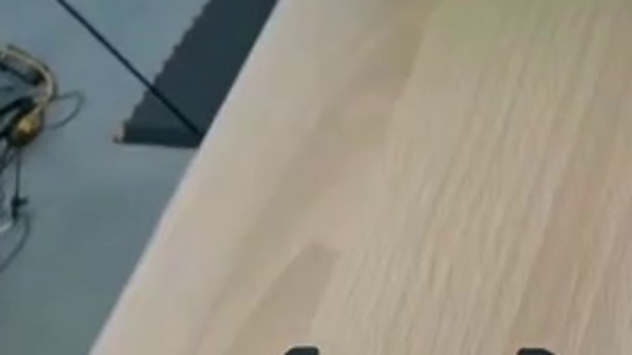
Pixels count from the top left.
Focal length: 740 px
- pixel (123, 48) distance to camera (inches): 106.6
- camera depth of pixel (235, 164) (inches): 10.5
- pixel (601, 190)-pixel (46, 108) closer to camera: pixel (601, 190)
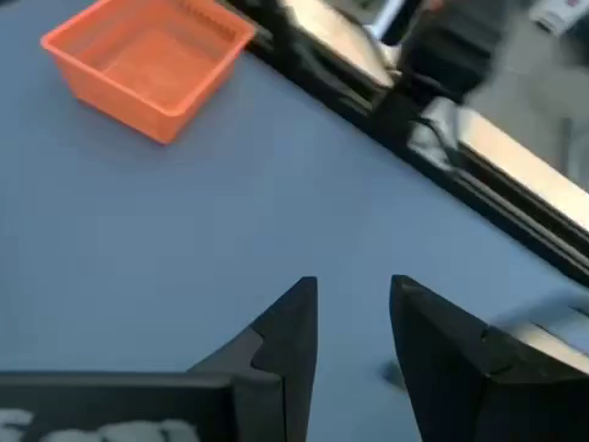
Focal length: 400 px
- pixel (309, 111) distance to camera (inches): 18.1
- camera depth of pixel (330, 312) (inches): 13.5
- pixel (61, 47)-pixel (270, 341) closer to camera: pixel (270, 341)
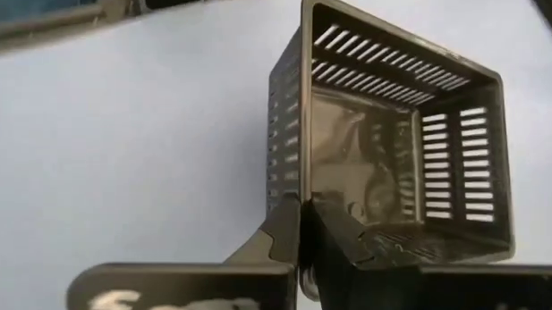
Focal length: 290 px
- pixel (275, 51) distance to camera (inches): 9.0
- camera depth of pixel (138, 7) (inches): 7.9
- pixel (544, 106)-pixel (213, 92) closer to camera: pixel (213, 92)
